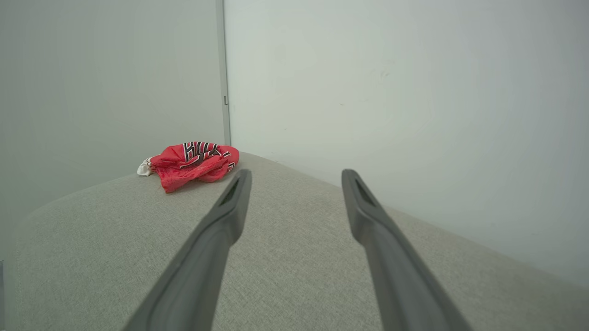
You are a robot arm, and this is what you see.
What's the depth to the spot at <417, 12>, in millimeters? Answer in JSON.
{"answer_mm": 486}
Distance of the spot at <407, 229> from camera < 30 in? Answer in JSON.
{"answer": true}
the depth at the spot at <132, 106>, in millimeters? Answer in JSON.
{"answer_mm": 717}
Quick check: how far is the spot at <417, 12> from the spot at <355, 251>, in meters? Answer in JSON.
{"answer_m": 0.525}
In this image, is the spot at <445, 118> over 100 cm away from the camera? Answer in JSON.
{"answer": false}
